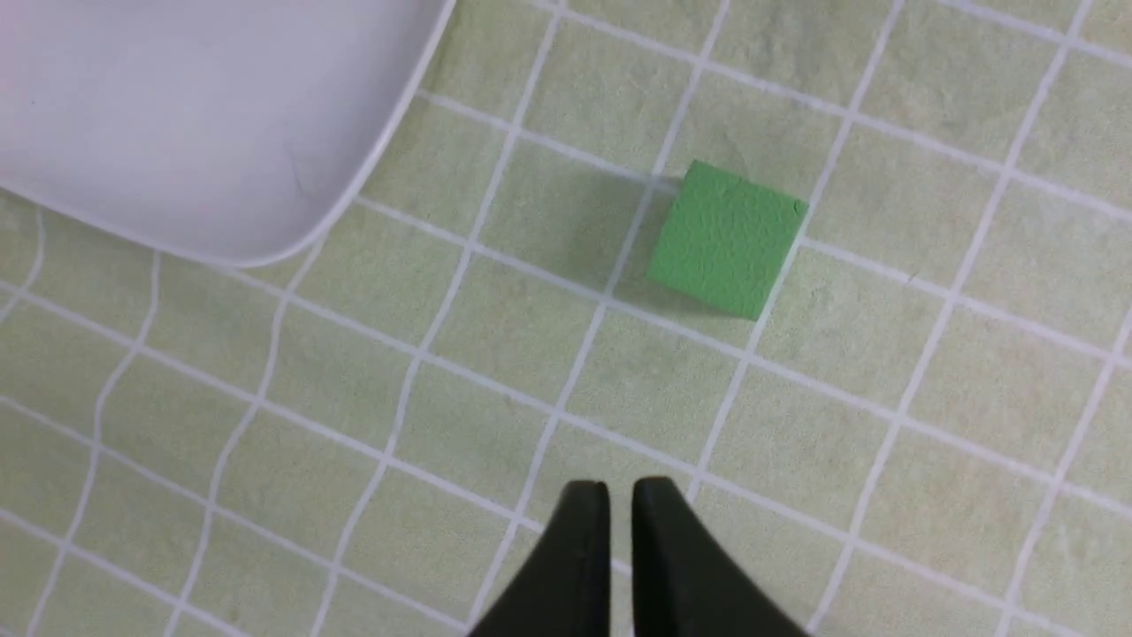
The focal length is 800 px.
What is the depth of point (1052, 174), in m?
0.240
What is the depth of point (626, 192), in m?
0.259
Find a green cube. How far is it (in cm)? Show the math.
Location: (732, 224)
Edge pixels: (700, 299), (750, 183)
Span in pixels = √((750 − 700)² + (299 − 183)²) = 126 px
Physical span ≈ 3.4 cm
Depth = focal length × physical span ÷ span in pixels = 800 × 3.4 ÷ 126 = 21.6 cm
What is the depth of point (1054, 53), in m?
0.239
